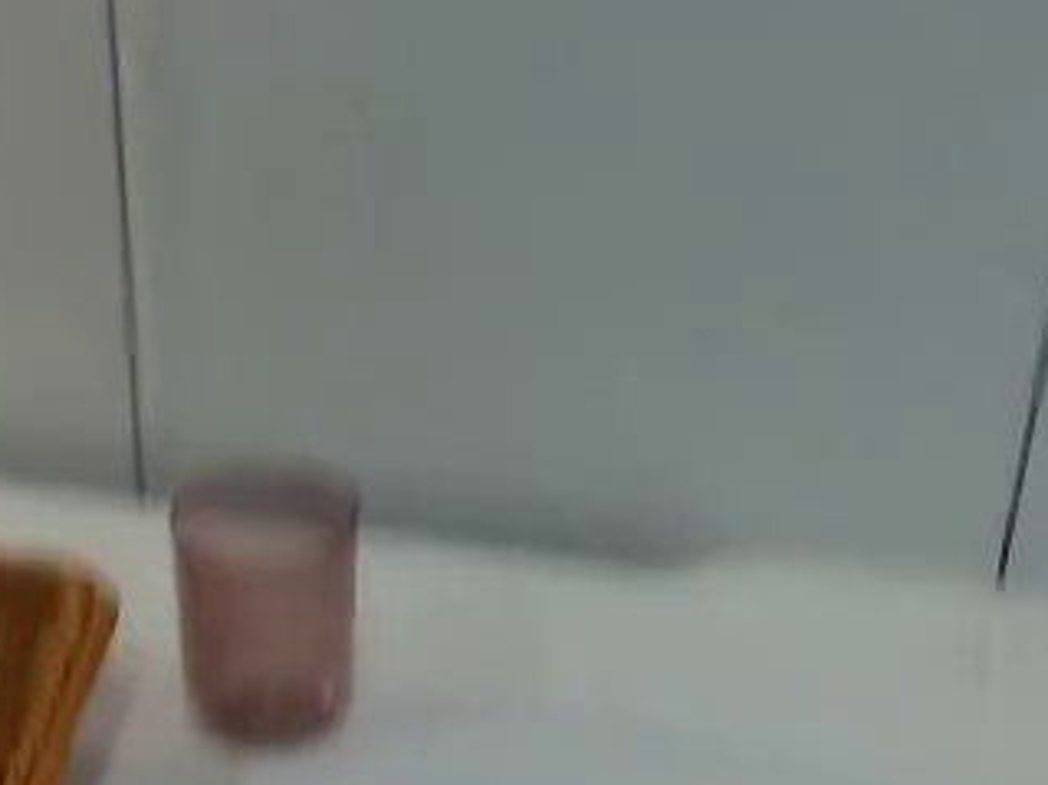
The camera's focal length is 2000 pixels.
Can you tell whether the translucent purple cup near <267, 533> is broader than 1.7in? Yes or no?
yes

